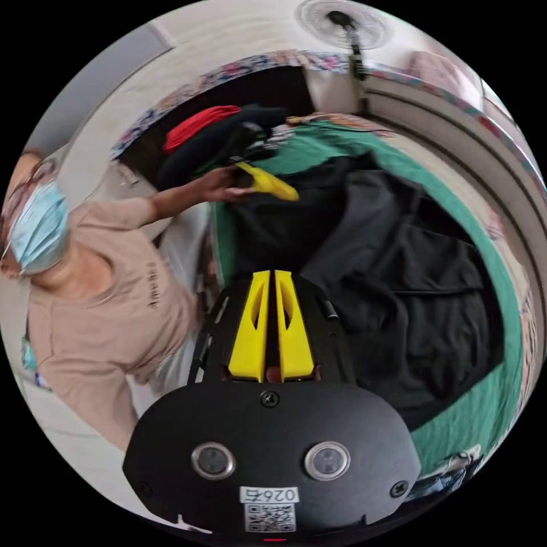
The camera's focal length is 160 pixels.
Q1. What's the depth to the spot at (350, 266) (inches)? Return JSON.
A1. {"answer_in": 12.1}

Q2. The spot at (227, 253) or the spot at (217, 213): which one is farther away from the camera? Return JSON.
A2. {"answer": "spot at (217, 213)"}

Q3. In this photo, does the spot at (350, 284) lie less than 20 inches from the point the shot was taken from? Return JSON.
A3. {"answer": true}

Q4. Where along the depth axis is the spot at (285, 135), counting from the camera (inches)? Return JSON.
A4. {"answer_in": 25.9}

Q5. I want to know how far the spot at (264, 239) is from the camera. Measure in inches. Return JSON.
A5. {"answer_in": 15.9}

Q6. Tell me the distance from the viewpoint to the spot at (227, 249). Measure in inches. Return JSON.
A6. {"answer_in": 19.3}

Q7. How far is it from the spot at (350, 284) over to the spot at (217, 213) (inches)? Return JSON.
A7. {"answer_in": 21.2}

